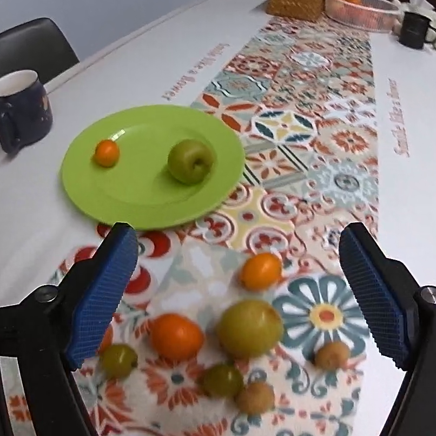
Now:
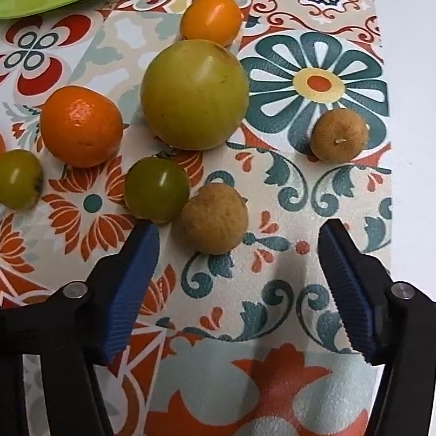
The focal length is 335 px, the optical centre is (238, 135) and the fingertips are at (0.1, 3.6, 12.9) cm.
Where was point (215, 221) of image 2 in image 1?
[258, 403]
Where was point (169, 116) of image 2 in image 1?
[237, 344]
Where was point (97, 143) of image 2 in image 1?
[191, 352]
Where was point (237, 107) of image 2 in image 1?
[276, 338]
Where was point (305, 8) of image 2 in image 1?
[325, 253]
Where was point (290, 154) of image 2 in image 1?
[302, 361]
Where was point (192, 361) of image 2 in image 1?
out of view
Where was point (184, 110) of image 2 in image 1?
[247, 343]
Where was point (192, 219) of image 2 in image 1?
[246, 400]
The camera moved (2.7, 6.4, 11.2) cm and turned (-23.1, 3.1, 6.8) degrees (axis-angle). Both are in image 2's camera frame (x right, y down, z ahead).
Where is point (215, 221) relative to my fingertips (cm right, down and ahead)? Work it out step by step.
Same point in image 1: (258, 403)
Lens distortion: too large to triangulate
Depth by eye: about 12.0 cm
Right of the camera = (x - centre x) * depth / focal length = (215 - 238) * 12.0 / 335 = -0.8 cm
Down from the camera = (y - centre y) * depth / focal length = (221 - 135) * 12.0 / 335 = 3.1 cm
From the fingertips = (right, down, depth) - fingertips = (-0.8, 3.1, 12.0) - (0.1, 3.6, 12.9) = (-0.9, -0.5, -0.9) cm
Is that point where the fingertips would close? yes
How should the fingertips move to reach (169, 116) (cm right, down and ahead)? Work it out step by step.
Same point in image 1: (237, 344)
Lens distortion: too large to triangulate
Depth by eye: about 13.4 cm
Right of the camera = (x - centre x) * depth / focal length = (169 - 238) * 13.4 / 335 = -2.8 cm
Down from the camera = (y - centre y) * depth / focal length = (116 - 135) * 13.4 / 335 = -0.8 cm
From the fingertips = (right, down, depth) - fingertips = (-2.8, -0.8, 13.4) - (0.1, 3.6, 12.9) = (-2.9, -4.4, 0.5) cm
Is that point where the fingertips would close? no
